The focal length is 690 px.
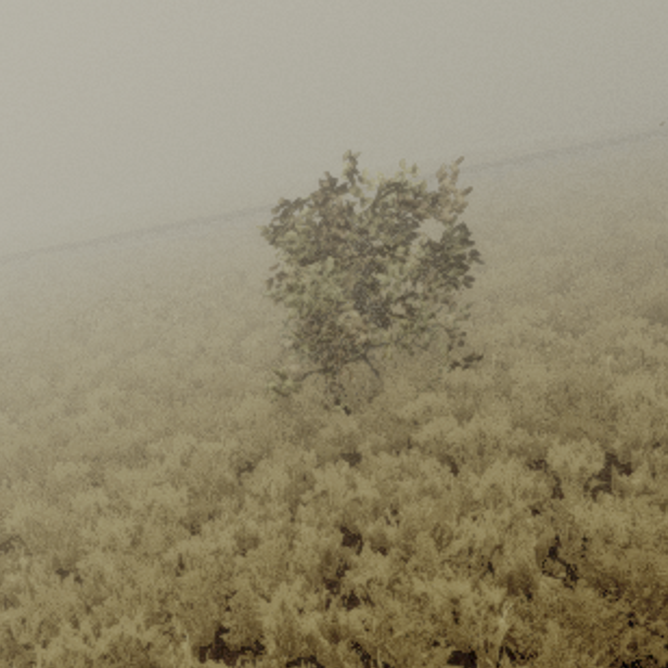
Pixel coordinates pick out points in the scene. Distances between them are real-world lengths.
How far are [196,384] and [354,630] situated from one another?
7.09 m

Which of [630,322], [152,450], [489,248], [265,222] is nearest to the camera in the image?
[152,450]

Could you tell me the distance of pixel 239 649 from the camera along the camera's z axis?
5.37 metres

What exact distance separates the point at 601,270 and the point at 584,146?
25.0m

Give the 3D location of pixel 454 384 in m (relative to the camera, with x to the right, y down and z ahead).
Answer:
(1.48, 0.71, 9.36)

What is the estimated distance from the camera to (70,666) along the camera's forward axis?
5043mm

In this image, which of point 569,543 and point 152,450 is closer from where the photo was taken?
point 569,543

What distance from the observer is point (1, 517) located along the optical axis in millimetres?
7373

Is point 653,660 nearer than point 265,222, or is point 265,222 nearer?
point 653,660

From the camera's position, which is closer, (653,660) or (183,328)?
(653,660)

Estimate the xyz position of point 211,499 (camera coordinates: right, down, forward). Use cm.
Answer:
(-142, 190, 765)

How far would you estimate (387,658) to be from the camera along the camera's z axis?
16.0ft

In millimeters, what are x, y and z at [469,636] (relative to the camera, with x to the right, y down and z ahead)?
(953, 2197, 5020)

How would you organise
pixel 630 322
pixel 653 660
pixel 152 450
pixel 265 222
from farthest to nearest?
1. pixel 265 222
2. pixel 630 322
3. pixel 152 450
4. pixel 653 660

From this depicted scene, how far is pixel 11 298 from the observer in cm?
2185

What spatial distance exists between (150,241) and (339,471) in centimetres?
2622

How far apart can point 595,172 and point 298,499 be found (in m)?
26.0

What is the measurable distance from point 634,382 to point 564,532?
2.43m

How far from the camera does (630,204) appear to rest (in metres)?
21.8

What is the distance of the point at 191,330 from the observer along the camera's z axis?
1473 cm

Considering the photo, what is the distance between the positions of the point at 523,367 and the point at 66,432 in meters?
6.47

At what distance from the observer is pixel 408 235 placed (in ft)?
31.7
